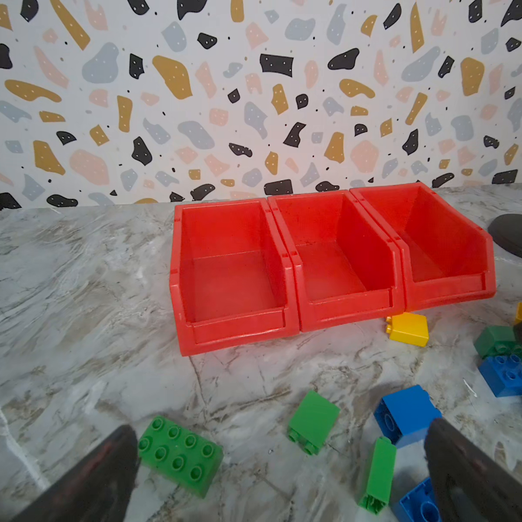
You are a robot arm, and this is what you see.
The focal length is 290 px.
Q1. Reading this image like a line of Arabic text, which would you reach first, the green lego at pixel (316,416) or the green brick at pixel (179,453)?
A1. The green lego

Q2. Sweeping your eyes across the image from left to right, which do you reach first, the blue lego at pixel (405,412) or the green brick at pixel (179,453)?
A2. The green brick

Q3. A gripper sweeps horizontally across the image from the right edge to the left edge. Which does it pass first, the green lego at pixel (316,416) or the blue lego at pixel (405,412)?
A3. The blue lego

